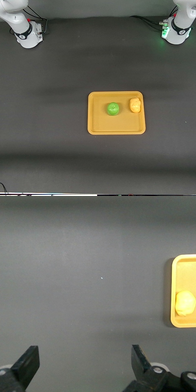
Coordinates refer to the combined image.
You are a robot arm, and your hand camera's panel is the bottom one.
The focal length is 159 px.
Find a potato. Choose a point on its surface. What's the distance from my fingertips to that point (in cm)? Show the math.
Where the fingertips would meet: pixel (85, 355), depth: about 16.4 cm
Potato: pixel (185, 303), depth: about 54.4 cm
Ahead = object depth - fingertip depth = 54.4 - 16.4 = 38.0 cm
Right of the fingertips: about 32.2 cm
Down from the fingertips: about -3.5 cm
Distance = sqrt(ahead^2 + right^2 + down^2) = sqrt(38.0^2 + 32.2^2 + (-3.5)^2) = 49.9 cm
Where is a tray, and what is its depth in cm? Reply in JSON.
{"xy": [192, 267], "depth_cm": 57.9}
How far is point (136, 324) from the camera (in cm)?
61.4
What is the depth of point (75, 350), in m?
0.64
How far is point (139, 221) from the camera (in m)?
0.56
